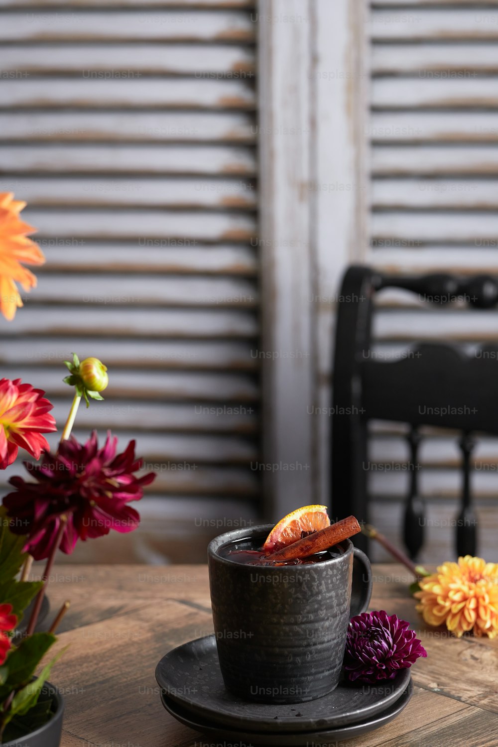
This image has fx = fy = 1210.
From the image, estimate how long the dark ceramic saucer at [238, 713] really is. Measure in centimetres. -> 14 centimeters
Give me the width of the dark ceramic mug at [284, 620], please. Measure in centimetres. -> 9 centimeters
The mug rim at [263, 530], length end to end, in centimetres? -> 9 centimeters
